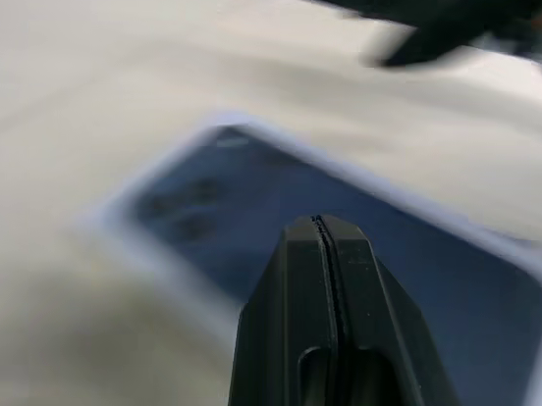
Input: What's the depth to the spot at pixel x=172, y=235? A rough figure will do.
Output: Maybe 18 centimetres.
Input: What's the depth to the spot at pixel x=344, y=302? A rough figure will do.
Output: Maybe 6 centimetres.
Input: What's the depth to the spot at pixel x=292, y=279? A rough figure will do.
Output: Maybe 7 centimetres.
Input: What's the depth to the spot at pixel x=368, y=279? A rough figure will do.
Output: Maybe 7 centimetres.
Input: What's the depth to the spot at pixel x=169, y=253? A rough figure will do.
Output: Maybe 17 centimetres.
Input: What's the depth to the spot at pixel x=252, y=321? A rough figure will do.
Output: Maybe 6 centimetres.
